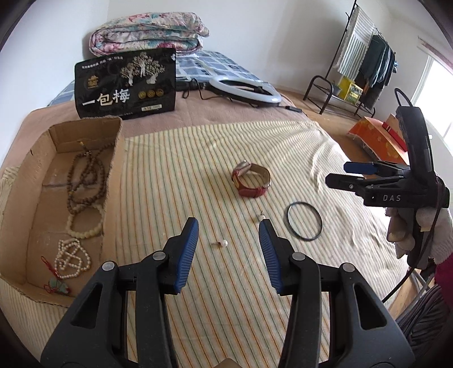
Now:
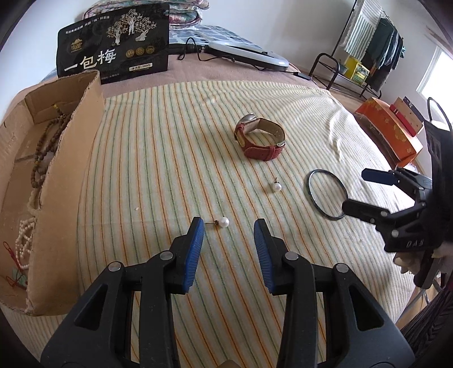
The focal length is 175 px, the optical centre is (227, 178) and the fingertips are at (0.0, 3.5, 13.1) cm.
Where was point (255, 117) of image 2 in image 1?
[247, 163]
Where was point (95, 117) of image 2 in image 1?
[121, 159]
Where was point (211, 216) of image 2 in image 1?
[215, 239]
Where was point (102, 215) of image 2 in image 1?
[137, 238]
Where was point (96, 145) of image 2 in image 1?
[123, 182]
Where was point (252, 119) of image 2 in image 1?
[245, 165]
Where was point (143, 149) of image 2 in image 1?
[163, 189]
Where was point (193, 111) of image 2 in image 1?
[199, 155]
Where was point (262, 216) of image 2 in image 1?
[251, 240]
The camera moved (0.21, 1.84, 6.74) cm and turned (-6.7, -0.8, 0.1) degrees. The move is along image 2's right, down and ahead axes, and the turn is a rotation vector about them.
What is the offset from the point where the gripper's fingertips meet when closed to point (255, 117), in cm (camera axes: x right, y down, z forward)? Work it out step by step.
Match in image 1: (247, 163)
Lens distortion: too large to triangulate
Depth ≈ 19.8 cm
Right of the camera ≈ 3.3 cm
Down from the camera ≈ -7.3 cm
Offset = (right, down, depth) − fingertips = (3.3, -7.3, 19.8) − (0.0, 3.5, 13.1) = (3.3, -10.8, 6.7) cm
Is that point where the fingertips would close? no
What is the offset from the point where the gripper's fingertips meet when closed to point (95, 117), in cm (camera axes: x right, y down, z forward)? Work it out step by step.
Match in image 1: (121, 159)
Lens distortion: too large to triangulate
Depth ≈ 15.4 cm
Right of the camera ≈ -15.6 cm
Down from the camera ≈ -7.2 cm
Offset = (right, down, depth) − fingertips = (-15.6, -7.2, 15.4) − (0.0, 3.5, 13.1) = (-15.6, -10.7, 2.3) cm
Is that point where the fingertips would close? no
